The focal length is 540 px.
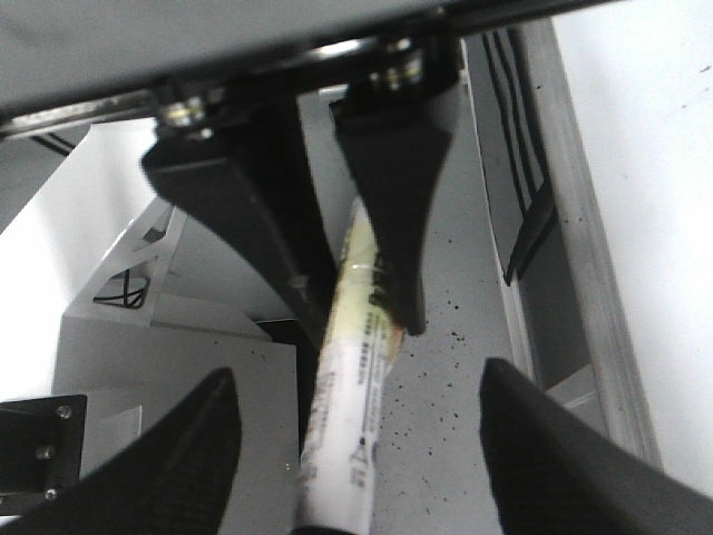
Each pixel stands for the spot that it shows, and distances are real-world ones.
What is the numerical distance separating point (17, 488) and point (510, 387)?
34.0 centimetres

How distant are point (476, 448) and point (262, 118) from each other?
0.995 meters

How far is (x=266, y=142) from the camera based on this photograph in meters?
0.112

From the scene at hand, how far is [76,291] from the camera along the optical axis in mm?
472

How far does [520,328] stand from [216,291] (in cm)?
78.0

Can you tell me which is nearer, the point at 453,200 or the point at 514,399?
the point at 514,399

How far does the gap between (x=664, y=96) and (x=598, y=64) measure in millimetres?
45

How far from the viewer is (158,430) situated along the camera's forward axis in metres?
0.087

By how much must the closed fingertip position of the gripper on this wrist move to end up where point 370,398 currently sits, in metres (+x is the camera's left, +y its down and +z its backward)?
(-0.001, 0.000, -0.004)

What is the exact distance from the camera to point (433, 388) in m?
1.054

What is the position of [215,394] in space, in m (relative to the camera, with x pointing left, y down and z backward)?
(0.026, 0.025, -0.098)

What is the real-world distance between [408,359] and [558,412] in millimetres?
1017

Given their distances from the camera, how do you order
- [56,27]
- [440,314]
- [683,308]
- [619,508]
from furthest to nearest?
[440,314] → [683,308] → [56,27] → [619,508]

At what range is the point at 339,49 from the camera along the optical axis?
0.296ft

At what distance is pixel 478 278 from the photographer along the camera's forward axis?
112.3 centimetres

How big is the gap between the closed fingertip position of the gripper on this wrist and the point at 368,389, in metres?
0.005

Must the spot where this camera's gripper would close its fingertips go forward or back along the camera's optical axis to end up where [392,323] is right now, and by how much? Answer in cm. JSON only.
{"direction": "forward", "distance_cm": 2.2}

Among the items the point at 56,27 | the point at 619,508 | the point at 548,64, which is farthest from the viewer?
the point at 548,64

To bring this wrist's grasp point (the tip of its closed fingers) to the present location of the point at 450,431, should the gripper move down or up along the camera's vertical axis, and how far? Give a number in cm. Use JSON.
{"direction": "down", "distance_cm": 29.5}

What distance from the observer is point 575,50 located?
0.298 metres

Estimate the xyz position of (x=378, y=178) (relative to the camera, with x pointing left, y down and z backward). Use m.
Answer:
(-0.003, -0.015, -0.107)

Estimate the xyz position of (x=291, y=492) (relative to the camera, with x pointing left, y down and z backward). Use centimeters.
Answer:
(10.5, 35.4, -82.4)

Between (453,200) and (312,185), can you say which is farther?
(453,200)

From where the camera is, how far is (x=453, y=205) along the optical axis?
1198 mm

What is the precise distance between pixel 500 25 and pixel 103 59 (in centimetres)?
6.8

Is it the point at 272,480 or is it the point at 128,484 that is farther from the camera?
the point at 272,480

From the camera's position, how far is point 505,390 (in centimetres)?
10.0
